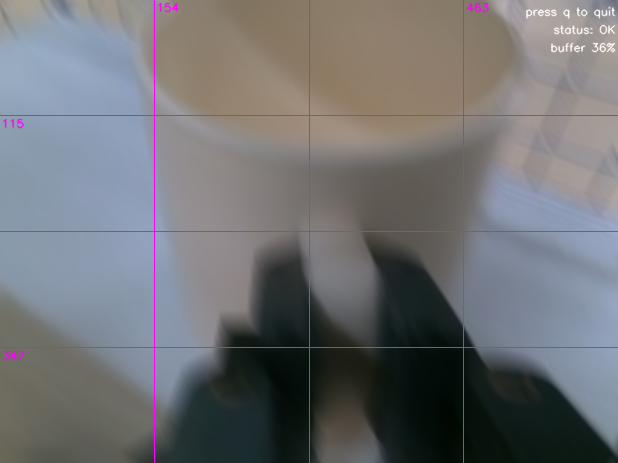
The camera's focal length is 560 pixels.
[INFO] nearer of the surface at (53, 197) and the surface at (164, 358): the surface at (164, 358)
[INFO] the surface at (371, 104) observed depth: 19.4 cm
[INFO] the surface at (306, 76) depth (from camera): 19.1 cm
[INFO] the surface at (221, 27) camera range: 16.9 cm
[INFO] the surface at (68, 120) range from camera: 25.9 cm
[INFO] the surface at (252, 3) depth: 17.1 cm
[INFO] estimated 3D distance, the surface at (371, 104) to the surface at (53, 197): 13.0 cm
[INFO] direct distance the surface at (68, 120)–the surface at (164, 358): 14.3 cm
